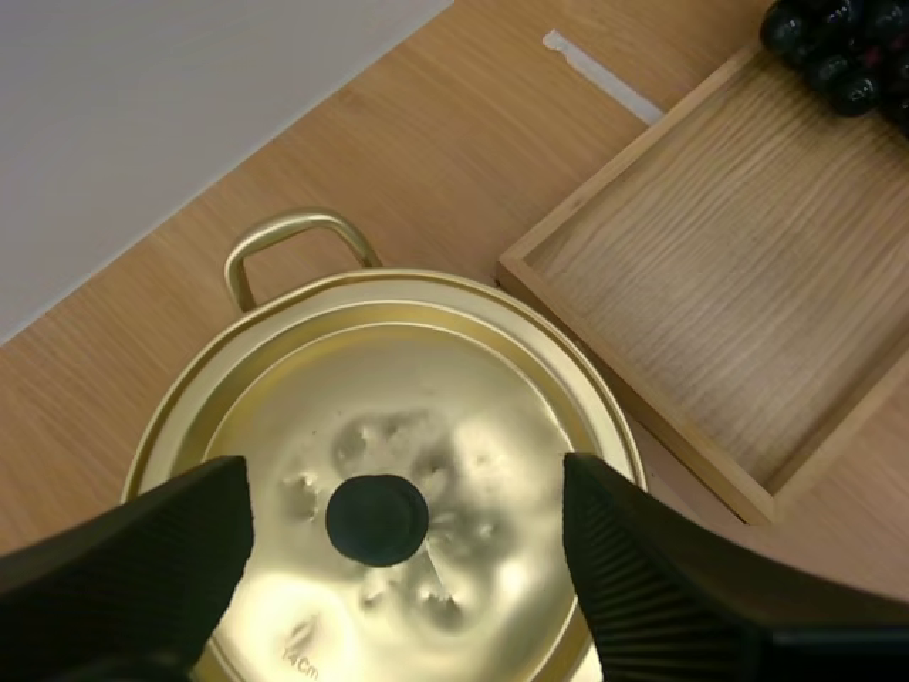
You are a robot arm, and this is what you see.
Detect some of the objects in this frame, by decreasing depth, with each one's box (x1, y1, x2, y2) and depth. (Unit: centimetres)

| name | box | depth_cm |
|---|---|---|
| wooden tray | [499, 48, 909, 523] | 26.4 |
| gold metal pot | [124, 210, 645, 682] | 18.9 |

